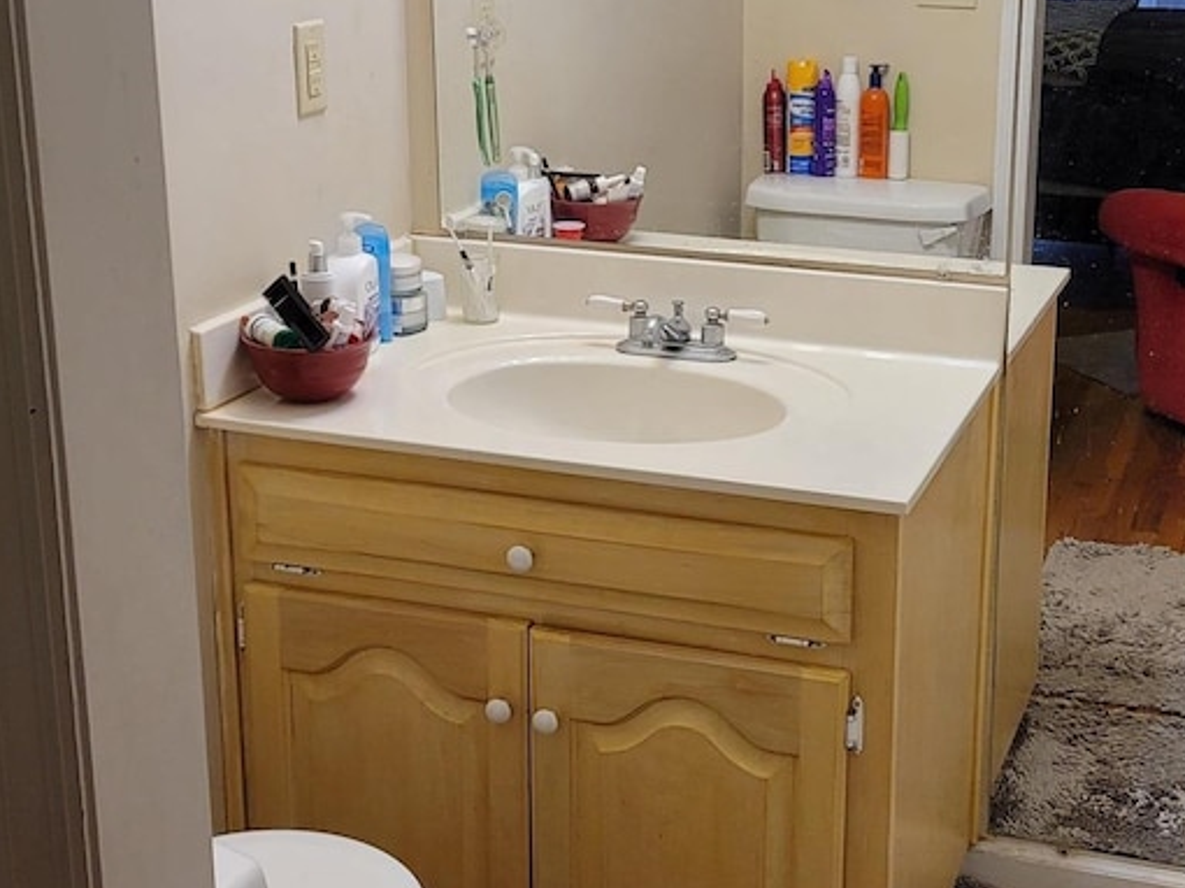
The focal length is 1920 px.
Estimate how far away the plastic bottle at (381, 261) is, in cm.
250.4
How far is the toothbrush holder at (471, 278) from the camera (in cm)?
259.4
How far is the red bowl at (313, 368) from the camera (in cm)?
225.6
